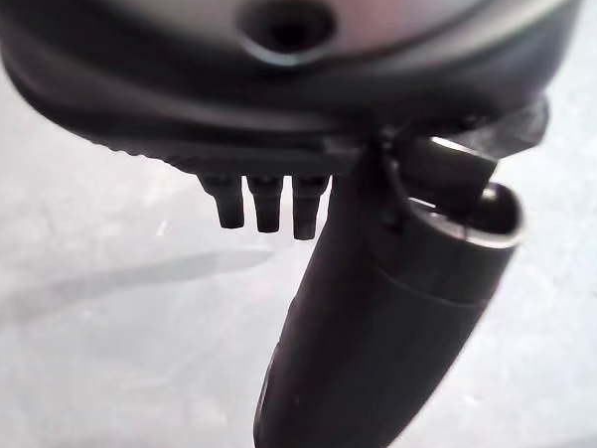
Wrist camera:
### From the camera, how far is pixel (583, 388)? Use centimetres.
18.2 cm

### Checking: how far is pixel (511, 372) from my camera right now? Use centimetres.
19.6 cm

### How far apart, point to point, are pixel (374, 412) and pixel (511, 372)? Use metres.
0.185 m

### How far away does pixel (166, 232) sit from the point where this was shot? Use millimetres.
296 mm

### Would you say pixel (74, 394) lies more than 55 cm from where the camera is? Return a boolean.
False

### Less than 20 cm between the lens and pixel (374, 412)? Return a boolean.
True

